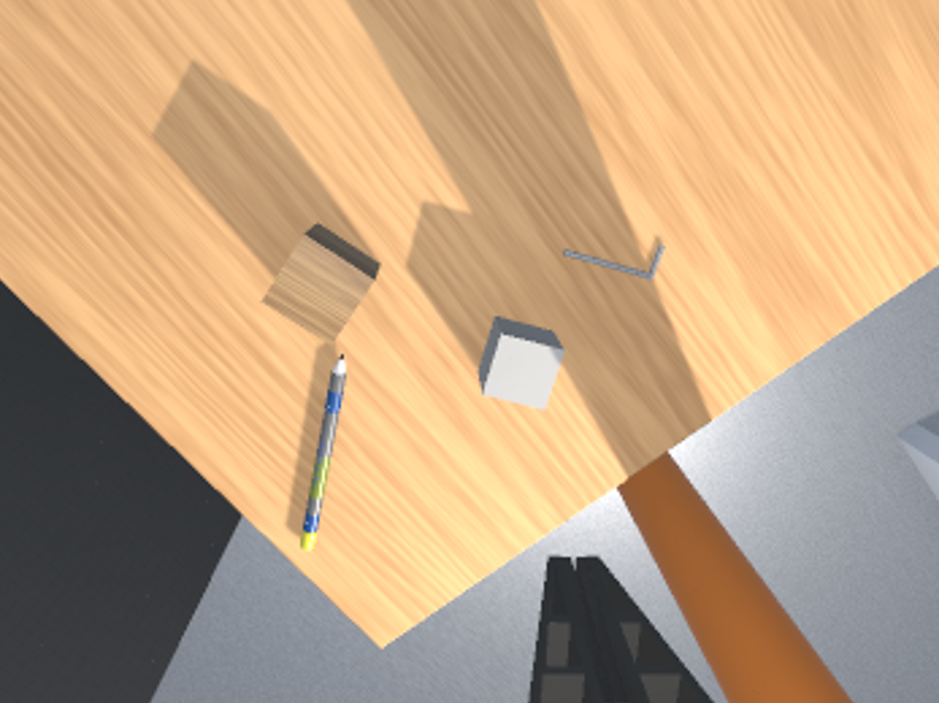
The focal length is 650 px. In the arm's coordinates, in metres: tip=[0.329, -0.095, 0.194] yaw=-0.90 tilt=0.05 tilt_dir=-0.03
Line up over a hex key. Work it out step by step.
Hex key: pixel (621, 266)
Spot straight below the gripper: (477, 283)
Gap right in the picture ≈ 0.088 m
Gap up in the picture ≈ 0.012 m
Picture right, in the arm's axes = (cos(yaw), sin(yaw)) = (cos(-0.90), sin(-0.90)) = (0.622, -0.783)
Picture up, in the arm's axes = (-sin(yaw), cos(yaw)) = (0.783, 0.622)
Move = gap right * picture right + gap up * picture up = 0.088 * (0.622, -0.783) + 0.012 * (0.783, 0.622) = (0.064, -0.061) m
Goal = tip + move = (0.329, -0.095) + (0.064, -0.061) = (0.393, -0.156) m
Length of the move = sqrt(0.064^2 + (-0.061)^2) = 0.088 m
Lined up to begin with (within 0.02 m)? 0.088 >= 0.02, so no
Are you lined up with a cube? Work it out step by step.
Cube: pixel (520, 363)
Spot straight below the gripper: (477, 283)
Gap right in the picture ≈ 0.023 m
Gap up in the picture ≈ -0.040 m
Picture right, in the arm's axes = (cos(yaw), sin(yaw)) = (cos(-0.90), sin(-0.90)) = (0.622, -0.783)
Picture up, in the arm's axes = (-sin(yaw), cos(yaw)) = (0.783, 0.622)
Move = gap right * picture right + gap up * picture up = 0.023 * (0.622, -0.783) + (-0.040) * (0.783, 0.622) = (-0.017, -0.043) m
Goal = tip + move = (0.329, -0.095) + (-0.017, -0.043) = (0.312, -0.138) m
Length of the move = sqrt((-0.017)^2 + (-0.043)^2) = 0.046 m
Lined up (within 0.02 m)? 0.046 >= 0.02, so no
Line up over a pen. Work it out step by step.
Pen: pixel (323, 455)
Spot straight below the gripper: (477, 283)
Gap right in the picture ≈ -0.100 m
Gap up in the picture ≈ -0.113 m
Picture right, in the arm's axes = (cos(yaw), sin(yaw)) = (cos(-0.90), sin(-0.90)) = (0.622, -0.783)
Picture up, in the arm's axes = (-sin(yaw), cos(yaw)) = (0.783, 0.622)
Move = gap right * picture right + gap up * picture up = -0.100 * (0.622, -0.783) + (-0.113) * (0.783, 0.622) = (-0.151, 0.008) m
Goal = tip + move = (0.329, -0.095) + (-0.151, 0.008) = (0.178, -0.087) m
Length of the move = sqrt((-0.151)^2 + 0.008^2) = 0.151 m
Lined up to begin with (within 0.02 m)? 0.151 >= 0.02, so no
